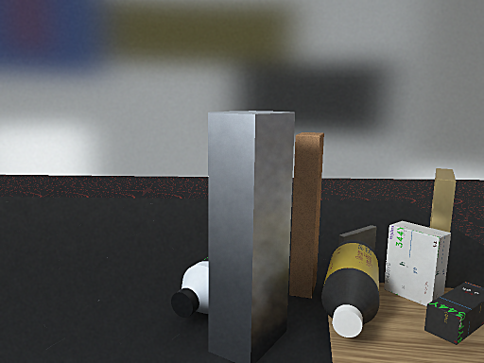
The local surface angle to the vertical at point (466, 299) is 90 deg.
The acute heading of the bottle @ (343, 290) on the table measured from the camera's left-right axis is 72 deg.
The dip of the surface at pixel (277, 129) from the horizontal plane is 90 deg.
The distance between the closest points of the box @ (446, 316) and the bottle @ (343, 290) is 5 cm.
